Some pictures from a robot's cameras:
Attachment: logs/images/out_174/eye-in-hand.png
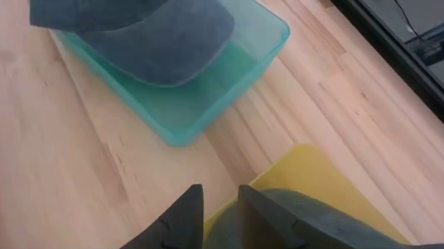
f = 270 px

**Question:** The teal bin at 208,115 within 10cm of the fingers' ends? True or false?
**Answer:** False.

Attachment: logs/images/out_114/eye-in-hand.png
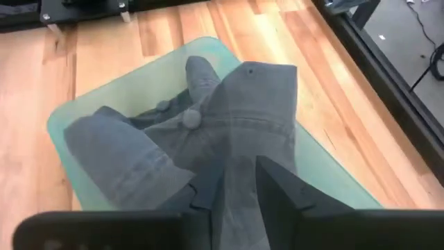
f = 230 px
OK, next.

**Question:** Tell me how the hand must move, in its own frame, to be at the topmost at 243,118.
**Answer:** Right: 0.6cm, up: 0.3cm, forward: 6.0cm.

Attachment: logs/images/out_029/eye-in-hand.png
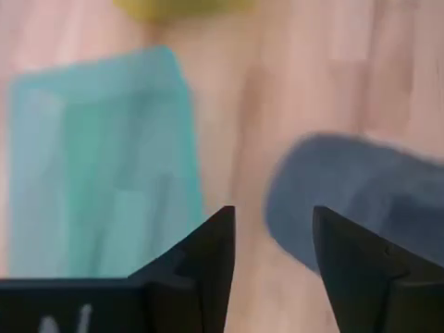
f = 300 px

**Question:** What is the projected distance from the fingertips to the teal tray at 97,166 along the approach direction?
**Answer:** 24.7cm.

